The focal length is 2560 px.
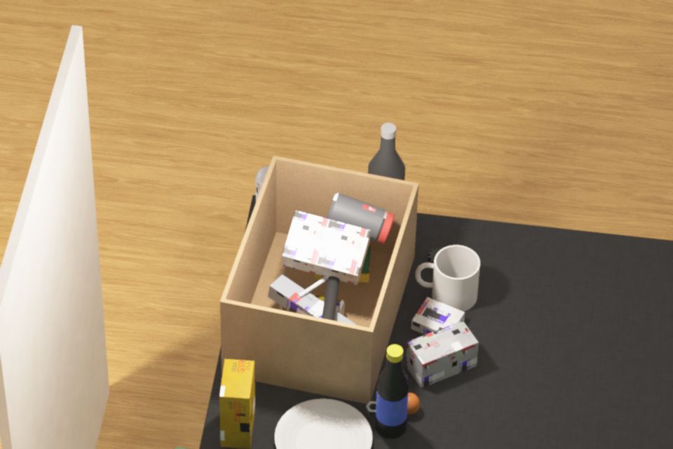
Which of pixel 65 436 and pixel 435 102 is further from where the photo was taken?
pixel 435 102

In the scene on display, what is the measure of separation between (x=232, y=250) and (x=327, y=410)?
1.338 m

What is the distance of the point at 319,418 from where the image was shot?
497.2cm

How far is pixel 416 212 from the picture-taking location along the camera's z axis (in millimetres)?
5154

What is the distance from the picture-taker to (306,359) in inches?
194.89

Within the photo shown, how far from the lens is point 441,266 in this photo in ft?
16.999

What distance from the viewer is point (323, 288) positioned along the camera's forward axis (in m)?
5.200

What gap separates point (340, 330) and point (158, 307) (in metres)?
1.343

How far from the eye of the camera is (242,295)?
5.057m

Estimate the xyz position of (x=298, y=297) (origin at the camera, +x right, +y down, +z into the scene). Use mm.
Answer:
(-74, 143, 5055)

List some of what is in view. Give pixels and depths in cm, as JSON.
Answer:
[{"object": "box", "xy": [237, 403], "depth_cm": 482.5}]

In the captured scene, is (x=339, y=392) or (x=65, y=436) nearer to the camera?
(x=339, y=392)

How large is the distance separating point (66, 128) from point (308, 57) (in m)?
1.753

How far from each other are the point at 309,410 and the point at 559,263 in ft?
2.132

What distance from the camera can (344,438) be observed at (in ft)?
16.210

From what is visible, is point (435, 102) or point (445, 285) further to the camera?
point (435, 102)

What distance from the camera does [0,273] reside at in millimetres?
4652

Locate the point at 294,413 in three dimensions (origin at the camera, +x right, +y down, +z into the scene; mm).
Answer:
(-82, 367, 4966)
